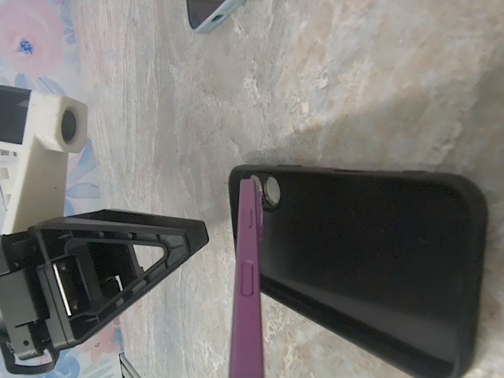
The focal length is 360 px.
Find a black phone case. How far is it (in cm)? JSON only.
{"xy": [373, 241], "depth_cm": 14.9}
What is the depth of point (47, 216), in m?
0.237
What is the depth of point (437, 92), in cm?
12.6
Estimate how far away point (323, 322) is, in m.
0.181
